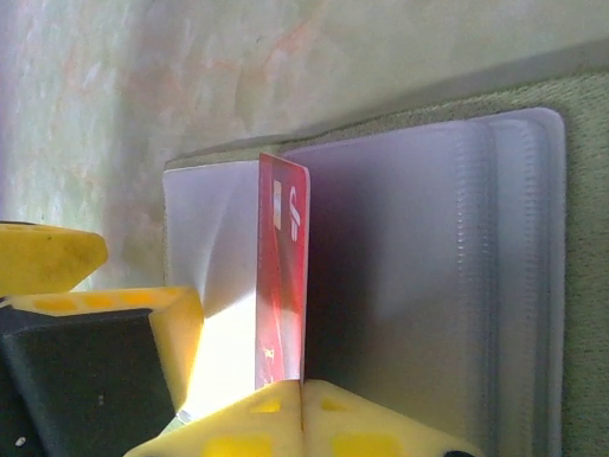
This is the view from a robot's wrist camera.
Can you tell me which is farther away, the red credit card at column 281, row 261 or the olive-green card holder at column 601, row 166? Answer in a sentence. The red credit card is the farther one.
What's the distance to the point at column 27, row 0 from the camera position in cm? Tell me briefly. Around 36.0 centimetres.
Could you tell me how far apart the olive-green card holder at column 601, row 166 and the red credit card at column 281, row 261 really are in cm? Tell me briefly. approx 6.4 centimetres
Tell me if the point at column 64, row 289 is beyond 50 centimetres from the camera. Nope.
